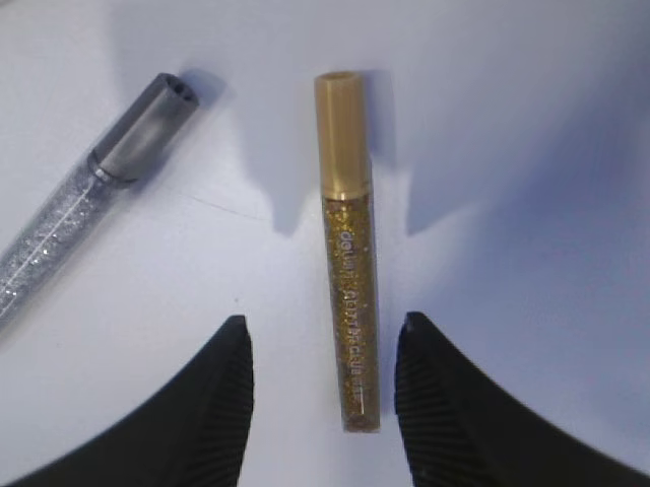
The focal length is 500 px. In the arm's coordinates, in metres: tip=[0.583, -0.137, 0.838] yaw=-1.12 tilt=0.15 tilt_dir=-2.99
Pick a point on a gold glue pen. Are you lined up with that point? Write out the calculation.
Gold glue pen: at (345, 274)
Spot straight below the gripper: (324, 255)
Error right in the picture ~ 0.006 m
Error up in the picture ~ -0.005 m
Picture right, in the arm's axes = (cos(yaw), sin(yaw)) = (cos(-1.12), sin(-1.12)) = (0.436, -0.900)
Picture up, in the arm's axes = (-sin(yaw), cos(yaw)) = (0.900, 0.436)
Move = error right * picture right + error up * picture up = 0.006 * (0.436, -0.900) + (-0.005) * (0.900, 0.436) = (-0.002, -0.008) m
Goal = tip + move = (0.583, -0.137) + (-0.002, -0.008) = (0.581, -0.145) m
Distance to move = sqrt((-0.002)**2 + (-0.008)**2) = 0.008 m
Lined up (within 0.02 m)? 0.008 < 0.02, so yes
